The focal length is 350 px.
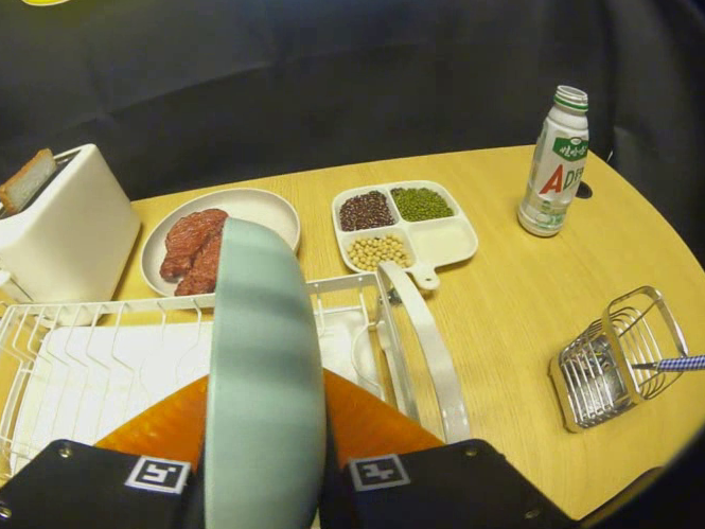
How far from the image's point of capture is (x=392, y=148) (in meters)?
0.65

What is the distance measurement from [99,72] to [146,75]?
0.09m

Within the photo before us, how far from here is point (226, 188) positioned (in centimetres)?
53.9

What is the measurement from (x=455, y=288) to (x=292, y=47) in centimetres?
49.2

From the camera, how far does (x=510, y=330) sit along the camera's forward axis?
0.966 ft

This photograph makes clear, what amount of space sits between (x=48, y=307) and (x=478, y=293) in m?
0.43

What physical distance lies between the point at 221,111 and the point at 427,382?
556 millimetres

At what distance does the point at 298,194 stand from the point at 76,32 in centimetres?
52.4

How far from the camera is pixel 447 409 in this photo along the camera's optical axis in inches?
4.94

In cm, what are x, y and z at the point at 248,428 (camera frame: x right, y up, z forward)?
(-2.3, -4.8, 7.6)

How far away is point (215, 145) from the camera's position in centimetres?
55.4

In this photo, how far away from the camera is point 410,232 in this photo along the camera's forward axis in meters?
0.38

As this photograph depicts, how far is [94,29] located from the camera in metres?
0.32

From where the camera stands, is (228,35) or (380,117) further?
(380,117)

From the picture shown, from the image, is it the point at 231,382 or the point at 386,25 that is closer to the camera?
the point at 231,382

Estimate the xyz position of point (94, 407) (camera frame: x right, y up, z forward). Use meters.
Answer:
(-0.216, -0.157, 0.222)

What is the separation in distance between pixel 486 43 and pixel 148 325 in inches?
30.56

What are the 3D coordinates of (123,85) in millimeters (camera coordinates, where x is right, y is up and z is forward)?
(-374, 351, 419)

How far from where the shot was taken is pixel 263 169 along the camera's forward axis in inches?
24.16

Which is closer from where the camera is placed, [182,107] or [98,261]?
[98,261]

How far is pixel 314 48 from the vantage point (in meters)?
0.47

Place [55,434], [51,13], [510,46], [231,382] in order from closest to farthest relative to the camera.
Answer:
[231,382]
[55,434]
[51,13]
[510,46]

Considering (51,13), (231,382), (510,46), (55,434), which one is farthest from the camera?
(510,46)
